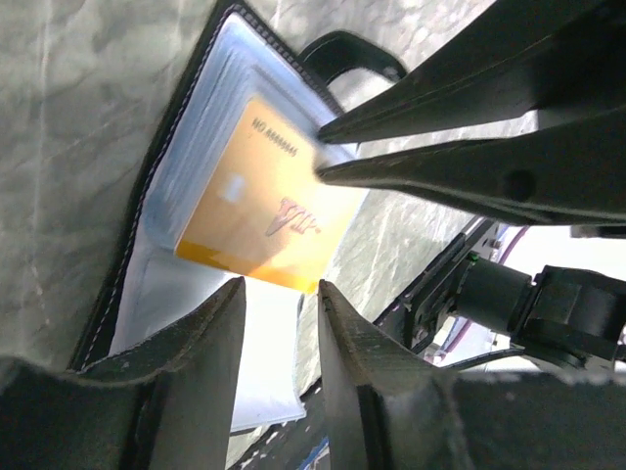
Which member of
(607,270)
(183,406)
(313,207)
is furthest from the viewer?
(607,270)

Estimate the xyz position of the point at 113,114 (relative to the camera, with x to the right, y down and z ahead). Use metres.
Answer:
(-0.056, -0.034, 0.117)

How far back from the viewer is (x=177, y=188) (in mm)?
128

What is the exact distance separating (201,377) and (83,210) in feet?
0.22

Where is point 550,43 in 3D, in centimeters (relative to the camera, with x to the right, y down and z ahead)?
(5.2, -4.2, 9.4)

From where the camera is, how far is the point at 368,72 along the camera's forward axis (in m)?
0.21

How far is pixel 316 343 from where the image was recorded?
0.842ft

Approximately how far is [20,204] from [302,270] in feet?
0.35

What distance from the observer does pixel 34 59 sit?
98mm

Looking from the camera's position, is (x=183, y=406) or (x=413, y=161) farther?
(x=413, y=161)

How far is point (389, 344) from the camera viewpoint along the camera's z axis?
9.0cm

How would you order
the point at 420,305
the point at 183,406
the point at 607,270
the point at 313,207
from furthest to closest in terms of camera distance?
the point at 607,270, the point at 420,305, the point at 313,207, the point at 183,406

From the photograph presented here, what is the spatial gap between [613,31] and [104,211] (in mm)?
137

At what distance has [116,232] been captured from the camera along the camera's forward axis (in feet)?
0.42

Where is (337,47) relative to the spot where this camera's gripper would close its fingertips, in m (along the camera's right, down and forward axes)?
(0.021, -0.091, 0.016)

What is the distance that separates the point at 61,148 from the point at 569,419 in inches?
4.77

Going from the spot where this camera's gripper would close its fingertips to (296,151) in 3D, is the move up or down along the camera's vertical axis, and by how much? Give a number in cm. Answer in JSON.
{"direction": "up", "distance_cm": 4.8}

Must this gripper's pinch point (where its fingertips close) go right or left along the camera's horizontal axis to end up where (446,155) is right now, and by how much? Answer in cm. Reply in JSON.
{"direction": "right", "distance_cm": 4.8}

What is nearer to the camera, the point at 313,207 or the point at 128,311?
the point at 128,311

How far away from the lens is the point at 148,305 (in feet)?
0.45

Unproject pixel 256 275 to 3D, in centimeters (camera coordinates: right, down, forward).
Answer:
(-2.1, 1.5, 15.9)

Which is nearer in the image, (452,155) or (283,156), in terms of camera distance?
(452,155)

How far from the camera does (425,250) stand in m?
0.35

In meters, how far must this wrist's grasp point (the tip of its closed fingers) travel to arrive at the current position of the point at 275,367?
0.07

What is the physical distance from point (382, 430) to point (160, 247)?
0.331 feet

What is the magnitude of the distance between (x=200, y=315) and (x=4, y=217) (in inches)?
2.20

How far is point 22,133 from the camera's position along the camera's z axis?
10.1 cm
